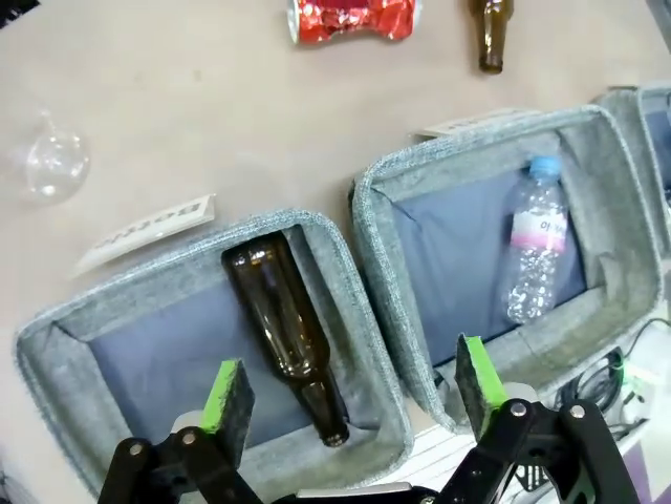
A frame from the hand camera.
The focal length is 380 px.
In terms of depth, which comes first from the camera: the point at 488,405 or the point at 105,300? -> The point at 488,405.
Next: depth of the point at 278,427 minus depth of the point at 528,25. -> -5.0 cm.
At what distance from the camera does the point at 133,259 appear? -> 30.6 cm.
